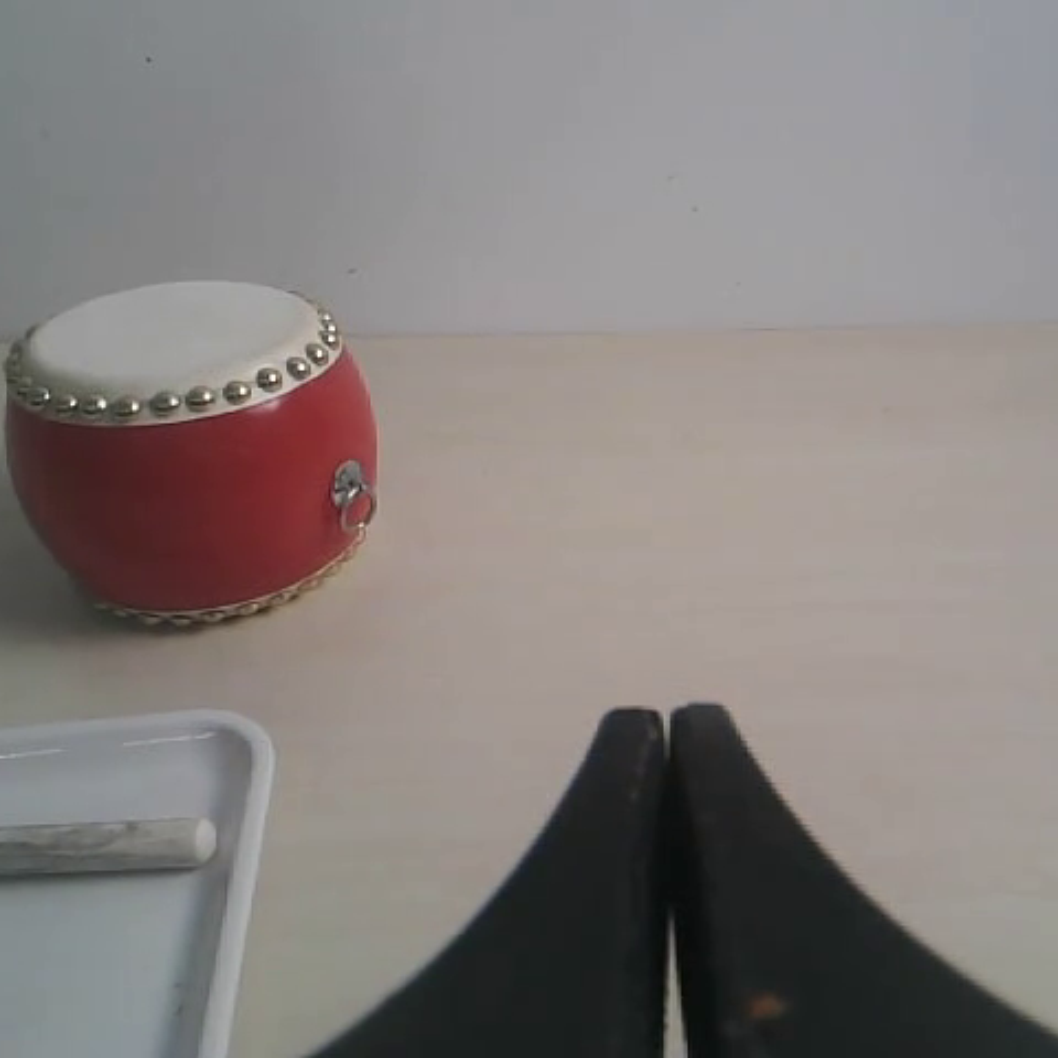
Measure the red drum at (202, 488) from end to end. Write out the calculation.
Actual size ≈ 14.2 cm
Opposite edges: (155, 287), (232, 615)
Size in the image = √((232 − 155)² + (615 − 287)²) = 337 px
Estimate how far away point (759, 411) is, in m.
0.604
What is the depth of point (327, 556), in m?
0.446
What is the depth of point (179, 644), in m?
0.426
